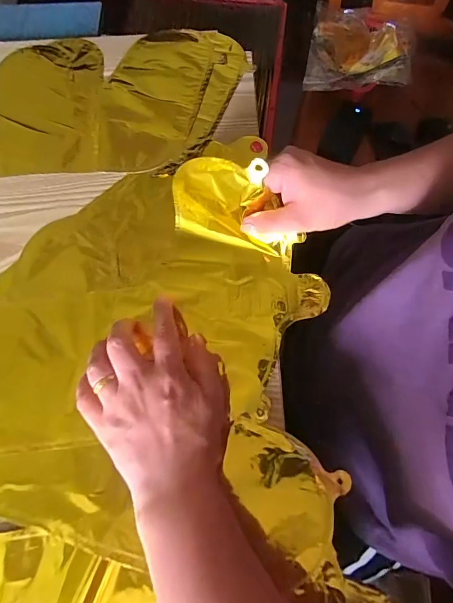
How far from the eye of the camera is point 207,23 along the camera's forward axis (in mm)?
901

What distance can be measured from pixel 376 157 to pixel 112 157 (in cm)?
67.5

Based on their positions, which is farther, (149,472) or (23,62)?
(23,62)

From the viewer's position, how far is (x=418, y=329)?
261 millimetres

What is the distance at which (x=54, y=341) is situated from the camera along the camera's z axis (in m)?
0.38

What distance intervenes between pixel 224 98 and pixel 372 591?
1.528ft

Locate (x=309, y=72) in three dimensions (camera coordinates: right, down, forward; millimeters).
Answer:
(179, -499, 709)

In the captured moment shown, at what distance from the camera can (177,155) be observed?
40.2cm

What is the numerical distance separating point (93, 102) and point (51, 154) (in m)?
0.08

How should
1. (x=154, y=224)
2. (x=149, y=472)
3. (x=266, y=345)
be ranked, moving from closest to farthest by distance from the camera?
(x=149, y=472) < (x=266, y=345) < (x=154, y=224)

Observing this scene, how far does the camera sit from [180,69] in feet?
1.37

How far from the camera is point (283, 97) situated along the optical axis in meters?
0.71

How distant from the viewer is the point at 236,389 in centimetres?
35.0

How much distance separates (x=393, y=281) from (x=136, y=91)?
0.36 meters

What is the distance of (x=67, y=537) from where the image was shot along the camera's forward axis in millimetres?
340

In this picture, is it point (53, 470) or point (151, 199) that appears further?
point (151, 199)

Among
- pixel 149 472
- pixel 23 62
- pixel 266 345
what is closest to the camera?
pixel 149 472

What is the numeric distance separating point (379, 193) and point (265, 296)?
0.458 feet

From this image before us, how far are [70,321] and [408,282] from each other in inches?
11.77

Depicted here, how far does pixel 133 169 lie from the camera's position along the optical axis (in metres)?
0.41

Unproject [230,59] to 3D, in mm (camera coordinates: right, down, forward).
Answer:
(4, -309, 423)

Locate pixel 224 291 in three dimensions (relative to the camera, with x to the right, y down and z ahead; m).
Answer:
(0.001, -0.015, 0.364)

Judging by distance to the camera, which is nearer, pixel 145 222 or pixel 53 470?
pixel 53 470
